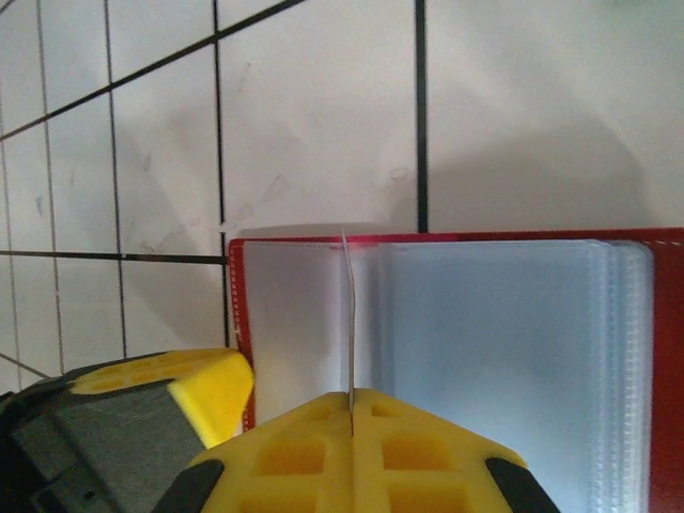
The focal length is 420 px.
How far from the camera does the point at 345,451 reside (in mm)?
66

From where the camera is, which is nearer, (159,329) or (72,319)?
(159,329)

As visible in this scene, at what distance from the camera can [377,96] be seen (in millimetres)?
141

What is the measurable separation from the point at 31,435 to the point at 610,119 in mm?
188

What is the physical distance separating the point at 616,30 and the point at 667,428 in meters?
0.09

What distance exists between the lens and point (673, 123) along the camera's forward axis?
9.5 cm

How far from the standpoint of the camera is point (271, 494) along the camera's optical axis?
0.191ft

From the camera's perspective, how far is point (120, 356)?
26.1 cm

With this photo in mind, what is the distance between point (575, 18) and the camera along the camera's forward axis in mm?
105

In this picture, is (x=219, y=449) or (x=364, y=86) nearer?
(x=219, y=449)

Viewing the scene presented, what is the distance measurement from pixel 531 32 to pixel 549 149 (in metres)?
0.03

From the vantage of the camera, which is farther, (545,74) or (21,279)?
(21,279)

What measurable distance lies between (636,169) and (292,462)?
10.1 cm

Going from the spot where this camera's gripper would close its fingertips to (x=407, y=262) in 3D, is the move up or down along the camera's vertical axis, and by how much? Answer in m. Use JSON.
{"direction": "up", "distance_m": 0.034}

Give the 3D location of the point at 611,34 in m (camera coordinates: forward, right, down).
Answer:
(0.101, 0.065, -0.055)

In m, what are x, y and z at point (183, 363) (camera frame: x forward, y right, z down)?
(0.168, -0.063, 0.041)

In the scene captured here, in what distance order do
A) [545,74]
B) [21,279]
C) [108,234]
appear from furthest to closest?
[21,279], [108,234], [545,74]

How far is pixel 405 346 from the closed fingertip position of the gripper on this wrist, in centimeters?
3.8

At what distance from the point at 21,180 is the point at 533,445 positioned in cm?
40.6

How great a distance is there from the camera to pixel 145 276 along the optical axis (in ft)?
0.78

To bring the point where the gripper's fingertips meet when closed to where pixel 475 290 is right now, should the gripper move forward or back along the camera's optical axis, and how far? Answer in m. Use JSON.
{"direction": "forward", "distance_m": 0.021}

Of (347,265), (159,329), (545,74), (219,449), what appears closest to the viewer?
(219,449)

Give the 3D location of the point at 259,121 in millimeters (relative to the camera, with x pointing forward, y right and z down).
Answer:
(175, -34, -58)

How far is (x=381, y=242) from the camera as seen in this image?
0.455 ft

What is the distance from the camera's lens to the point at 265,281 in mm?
164

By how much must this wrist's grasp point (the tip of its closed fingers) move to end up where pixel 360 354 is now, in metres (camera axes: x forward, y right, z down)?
(0.046, 0.004, -0.004)
